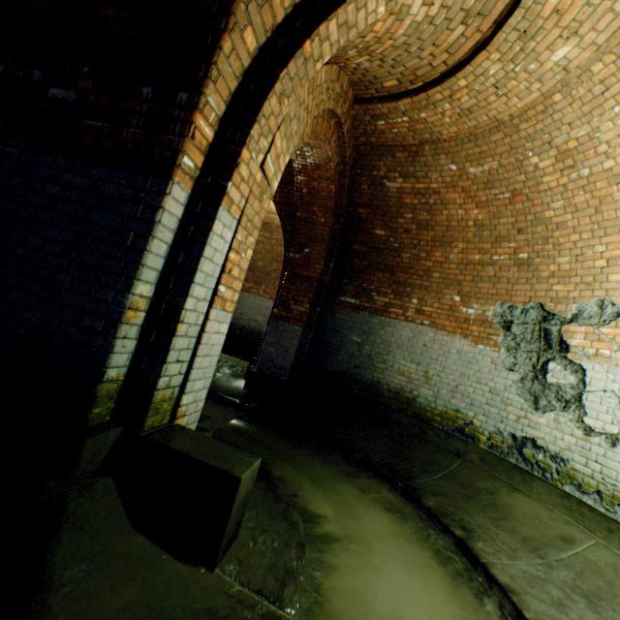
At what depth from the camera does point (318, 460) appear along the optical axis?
13.8 ft

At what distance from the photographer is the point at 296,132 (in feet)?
9.20

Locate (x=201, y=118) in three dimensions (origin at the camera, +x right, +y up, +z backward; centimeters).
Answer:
(-68, 120, -195)

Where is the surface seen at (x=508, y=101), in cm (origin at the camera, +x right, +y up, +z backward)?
(221, 233, -346)

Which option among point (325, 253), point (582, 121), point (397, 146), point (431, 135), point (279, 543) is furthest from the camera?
point (325, 253)

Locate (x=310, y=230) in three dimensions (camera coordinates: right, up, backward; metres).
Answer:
(0.01, 1.54, -5.98)

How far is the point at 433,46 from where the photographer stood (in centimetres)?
314

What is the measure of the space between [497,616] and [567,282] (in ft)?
12.8

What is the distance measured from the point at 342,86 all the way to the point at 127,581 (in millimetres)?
4659

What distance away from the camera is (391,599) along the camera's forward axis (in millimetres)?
2197

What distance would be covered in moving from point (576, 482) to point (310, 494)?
10.2 feet

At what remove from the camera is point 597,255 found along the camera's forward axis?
3883mm

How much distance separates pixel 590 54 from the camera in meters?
2.78

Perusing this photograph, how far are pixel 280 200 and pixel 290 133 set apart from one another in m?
4.04

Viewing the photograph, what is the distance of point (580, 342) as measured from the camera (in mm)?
3969

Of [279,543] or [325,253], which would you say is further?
[325,253]

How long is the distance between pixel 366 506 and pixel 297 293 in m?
3.82

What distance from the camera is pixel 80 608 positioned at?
4.22 feet

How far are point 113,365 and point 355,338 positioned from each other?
500cm

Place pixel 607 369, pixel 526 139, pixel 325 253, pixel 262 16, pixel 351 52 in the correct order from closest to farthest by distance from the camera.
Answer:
1. pixel 262 16
2. pixel 351 52
3. pixel 607 369
4. pixel 526 139
5. pixel 325 253

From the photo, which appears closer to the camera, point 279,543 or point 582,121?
point 279,543

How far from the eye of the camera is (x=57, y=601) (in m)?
1.26

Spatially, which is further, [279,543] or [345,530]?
[345,530]
